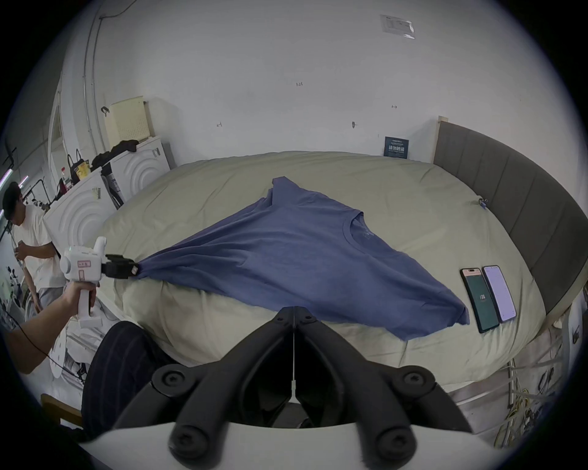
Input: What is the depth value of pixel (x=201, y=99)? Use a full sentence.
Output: The camera is separated from pixel (x=201, y=99) by 95.1 cm.
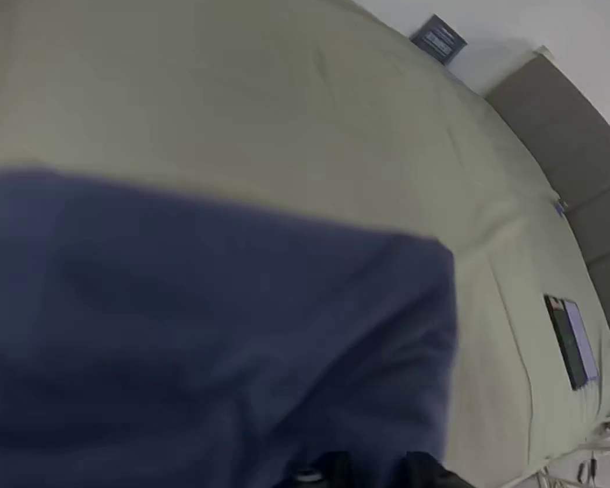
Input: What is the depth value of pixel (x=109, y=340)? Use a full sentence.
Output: The camera is separated from pixel (x=109, y=340) by 13.9 cm.
